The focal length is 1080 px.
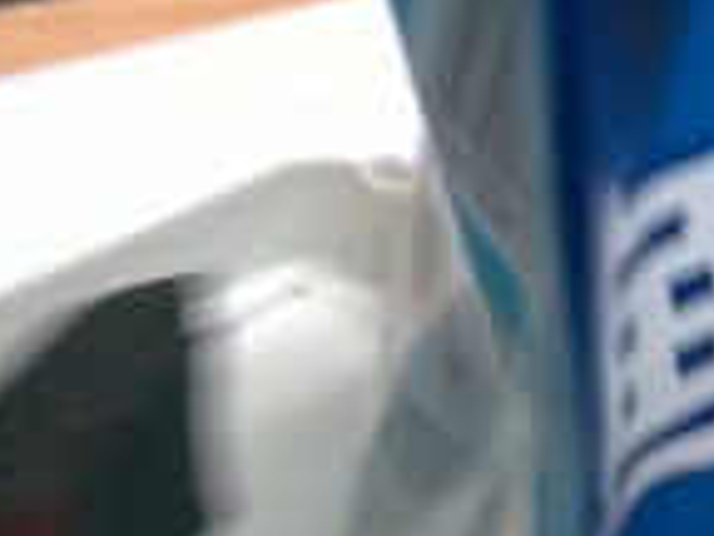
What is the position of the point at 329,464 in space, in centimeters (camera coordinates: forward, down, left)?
(26.9, 4.9, 0.6)

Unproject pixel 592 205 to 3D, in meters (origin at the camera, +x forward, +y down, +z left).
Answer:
(0.086, -0.005, -0.019)

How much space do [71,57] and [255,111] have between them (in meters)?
0.096

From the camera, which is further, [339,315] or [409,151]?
[409,151]

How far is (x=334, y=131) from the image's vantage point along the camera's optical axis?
0.393 metres

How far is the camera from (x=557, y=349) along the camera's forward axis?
9.1cm

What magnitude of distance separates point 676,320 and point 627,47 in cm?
3.1

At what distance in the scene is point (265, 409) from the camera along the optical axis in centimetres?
28.1

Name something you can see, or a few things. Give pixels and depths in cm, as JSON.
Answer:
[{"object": "bag", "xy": [701, 464], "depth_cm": 11.1}]

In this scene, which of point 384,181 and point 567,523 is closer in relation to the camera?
point 567,523

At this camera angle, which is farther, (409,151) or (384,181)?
(409,151)

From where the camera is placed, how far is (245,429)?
276 millimetres

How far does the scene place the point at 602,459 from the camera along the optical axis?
97mm

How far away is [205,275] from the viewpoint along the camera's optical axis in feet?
0.986

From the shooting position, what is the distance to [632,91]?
3.32 inches

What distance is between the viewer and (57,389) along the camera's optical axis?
76mm

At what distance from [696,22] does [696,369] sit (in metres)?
0.036

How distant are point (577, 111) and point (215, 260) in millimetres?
224
